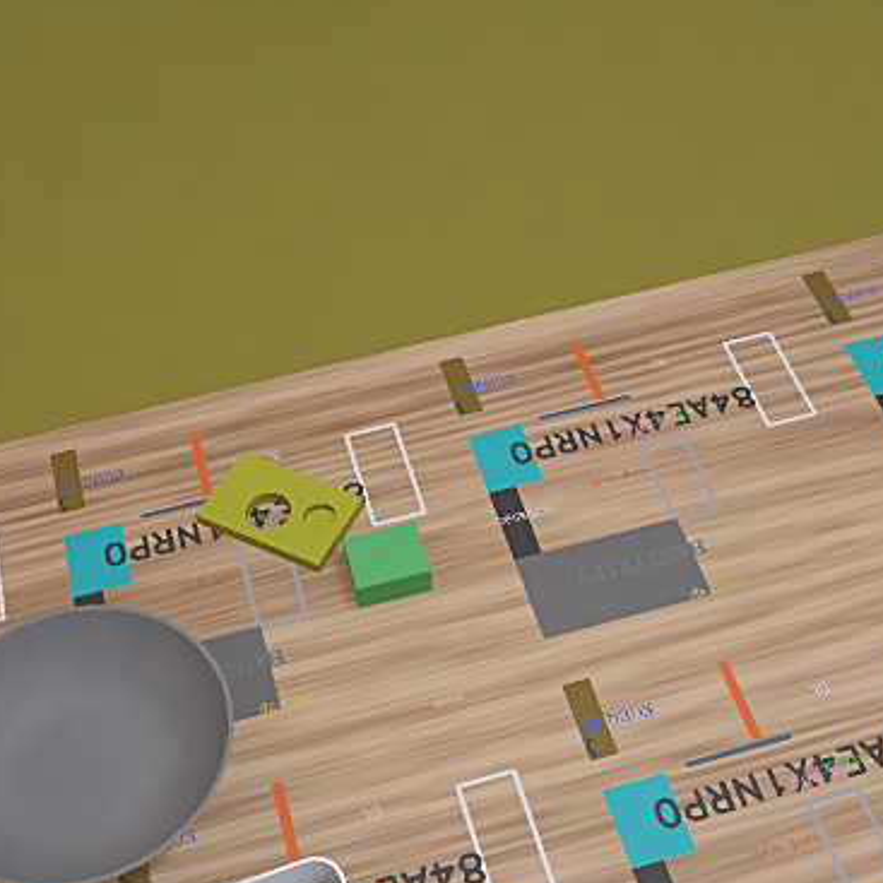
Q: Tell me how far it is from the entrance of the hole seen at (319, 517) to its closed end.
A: 5 millimeters
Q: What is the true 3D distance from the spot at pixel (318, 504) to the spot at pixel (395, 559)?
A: 72 millimeters
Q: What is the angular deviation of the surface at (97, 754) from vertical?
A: 90°
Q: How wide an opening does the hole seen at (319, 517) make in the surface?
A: 21 millimeters
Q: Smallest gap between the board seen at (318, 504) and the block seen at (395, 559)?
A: 9 millimeters
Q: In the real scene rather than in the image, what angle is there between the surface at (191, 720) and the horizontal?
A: 38°
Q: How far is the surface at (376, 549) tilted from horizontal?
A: 0°
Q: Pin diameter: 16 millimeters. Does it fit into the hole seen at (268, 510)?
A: yes
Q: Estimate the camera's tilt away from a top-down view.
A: 40°
